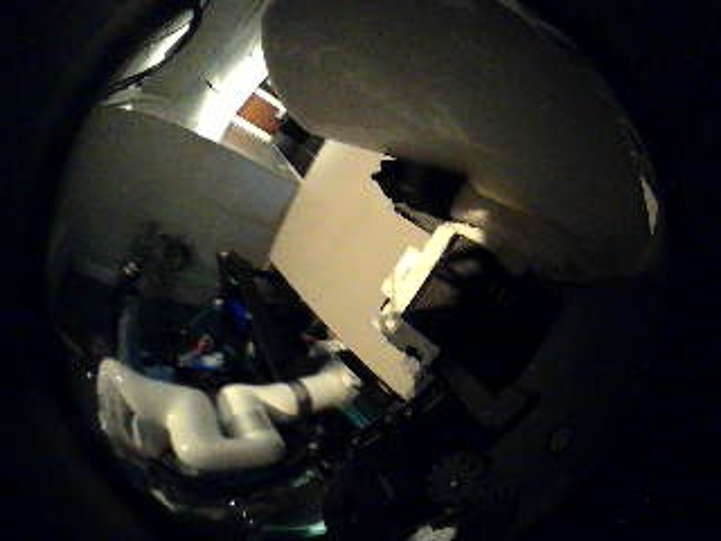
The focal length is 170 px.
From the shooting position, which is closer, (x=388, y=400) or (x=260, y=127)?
(x=388, y=400)

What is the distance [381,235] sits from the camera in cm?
42.1

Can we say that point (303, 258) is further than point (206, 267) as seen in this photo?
No

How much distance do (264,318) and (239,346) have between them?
29.0 cm

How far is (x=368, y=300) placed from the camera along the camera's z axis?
1.313 feet

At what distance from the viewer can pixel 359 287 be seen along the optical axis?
426 mm

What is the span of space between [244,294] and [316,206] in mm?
495

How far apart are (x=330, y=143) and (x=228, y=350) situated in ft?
3.909

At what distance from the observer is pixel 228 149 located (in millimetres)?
1070

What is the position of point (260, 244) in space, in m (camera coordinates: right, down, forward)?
(-1.138, -0.253, 1.817)

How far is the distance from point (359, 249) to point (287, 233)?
0.464 meters

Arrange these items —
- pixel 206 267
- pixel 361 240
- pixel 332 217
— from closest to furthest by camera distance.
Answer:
pixel 361 240, pixel 332 217, pixel 206 267

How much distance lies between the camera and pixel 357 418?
15.17 inches

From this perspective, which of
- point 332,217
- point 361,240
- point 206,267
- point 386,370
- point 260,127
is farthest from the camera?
point 260,127

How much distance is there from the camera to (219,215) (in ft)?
4.508

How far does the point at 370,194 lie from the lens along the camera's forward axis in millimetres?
481

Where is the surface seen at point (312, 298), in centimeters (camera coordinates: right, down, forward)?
(-14.7, 10.2, 53.1)

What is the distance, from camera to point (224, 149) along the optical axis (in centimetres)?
104.7

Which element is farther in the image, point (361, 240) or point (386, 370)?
point (361, 240)

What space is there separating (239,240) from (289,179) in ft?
2.805

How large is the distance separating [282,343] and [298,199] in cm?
65.1

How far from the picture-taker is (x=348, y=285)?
17.76 inches

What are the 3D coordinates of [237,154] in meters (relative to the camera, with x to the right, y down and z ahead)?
(-1.074, -0.997, 1.143)
